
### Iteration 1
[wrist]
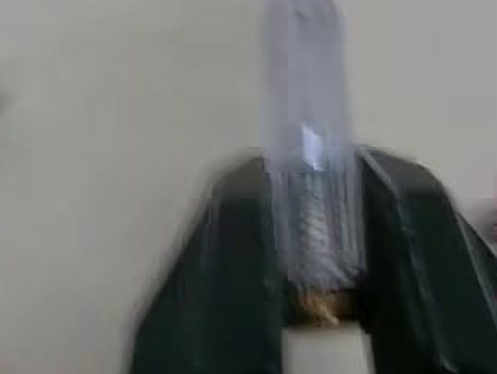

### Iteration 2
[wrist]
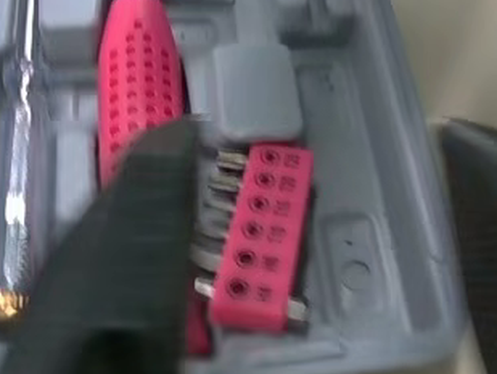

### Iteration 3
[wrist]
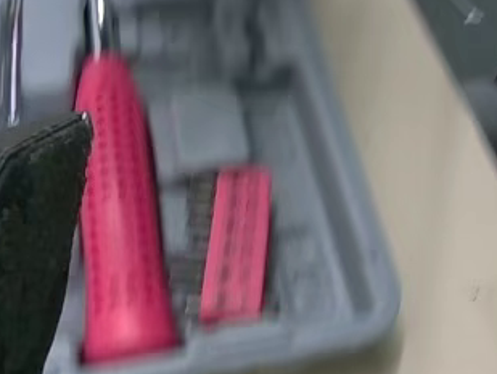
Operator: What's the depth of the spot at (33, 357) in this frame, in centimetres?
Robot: It's roughly 7.7 centimeters from the lens.
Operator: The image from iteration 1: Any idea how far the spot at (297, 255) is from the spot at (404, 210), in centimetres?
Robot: About 1.4 centimeters, straight-line.
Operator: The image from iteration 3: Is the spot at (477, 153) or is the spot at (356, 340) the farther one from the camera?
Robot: The spot at (477, 153) is the farther one.
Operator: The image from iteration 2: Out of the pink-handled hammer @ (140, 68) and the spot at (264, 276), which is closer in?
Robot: The nearer one is the spot at (264, 276).
